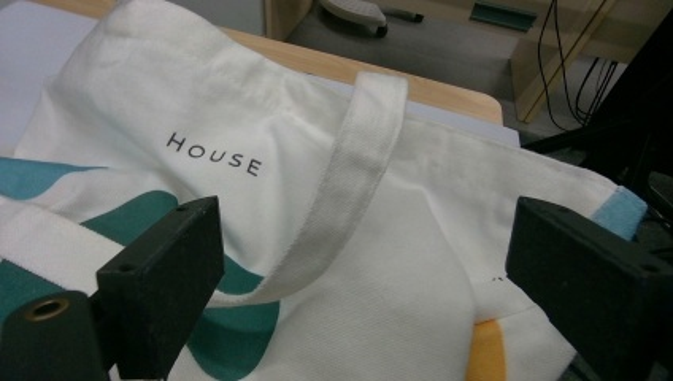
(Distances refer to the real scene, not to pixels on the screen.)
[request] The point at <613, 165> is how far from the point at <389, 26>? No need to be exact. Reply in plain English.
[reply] The distance is about 1.3m.
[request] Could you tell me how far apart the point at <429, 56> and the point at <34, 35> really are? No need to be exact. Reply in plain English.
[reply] Best guess: 1.6m.
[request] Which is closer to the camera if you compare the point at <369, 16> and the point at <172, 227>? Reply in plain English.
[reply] That would be the point at <172, 227>.
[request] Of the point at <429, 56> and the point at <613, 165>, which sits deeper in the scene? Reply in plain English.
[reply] The point at <429, 56> lies farther out.
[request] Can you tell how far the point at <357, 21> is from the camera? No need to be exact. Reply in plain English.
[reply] 1.7m from the camera.
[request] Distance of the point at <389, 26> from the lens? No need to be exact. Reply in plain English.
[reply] Maybe 1.9m.
